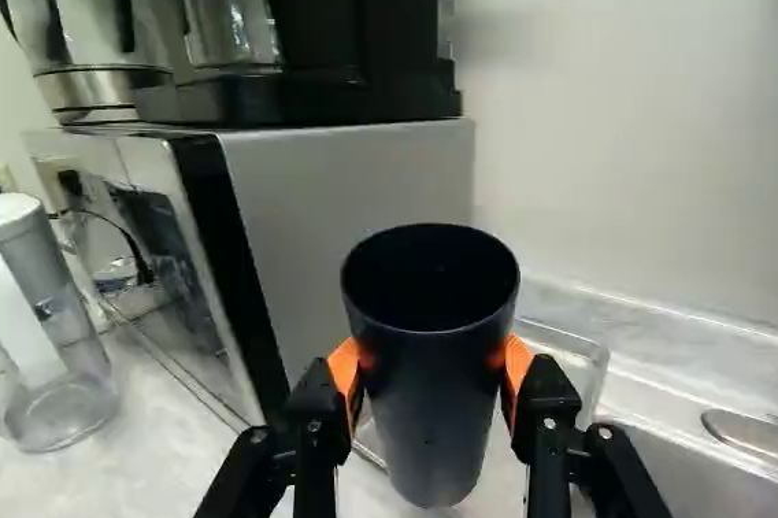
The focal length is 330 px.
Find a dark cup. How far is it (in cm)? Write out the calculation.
Location: (430, 288)
Edge pixels: (430, 224), (430, 506)
Size in pixels = 506 − 224 = 282 px
Actual size ≈ 16.8 cm
Depth = focal length × actual size ÷ size in pixels = 330 × 16.8 ÷ 282 = 19.7 cm
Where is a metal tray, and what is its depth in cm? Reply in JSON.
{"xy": [491, 511], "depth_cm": 29.9}
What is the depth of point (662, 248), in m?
0.438
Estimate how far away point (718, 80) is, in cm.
34.5
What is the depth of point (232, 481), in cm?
10.3
